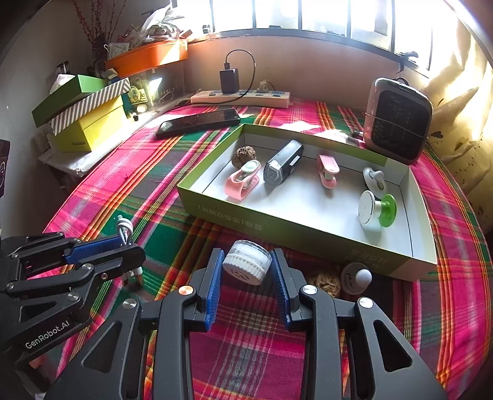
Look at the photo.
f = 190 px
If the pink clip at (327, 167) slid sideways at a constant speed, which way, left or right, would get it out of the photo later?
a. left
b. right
a. left
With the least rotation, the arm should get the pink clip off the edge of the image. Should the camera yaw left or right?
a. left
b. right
a. left
